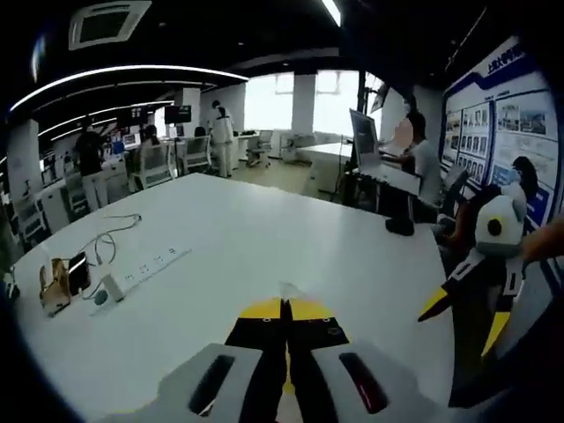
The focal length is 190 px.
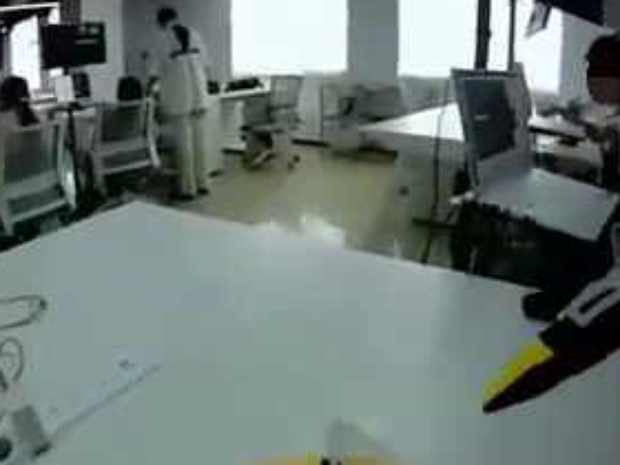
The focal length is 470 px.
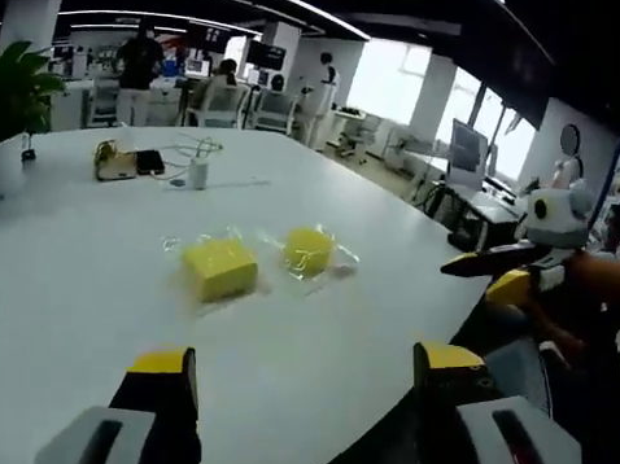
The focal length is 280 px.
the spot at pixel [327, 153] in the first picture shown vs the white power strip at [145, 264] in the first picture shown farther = The spot at pixel [327, 153] in the first picture shown.
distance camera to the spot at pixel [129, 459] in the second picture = 0.42m.
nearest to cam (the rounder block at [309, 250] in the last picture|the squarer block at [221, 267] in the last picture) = The squarer block.
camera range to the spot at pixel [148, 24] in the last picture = 1.79m.
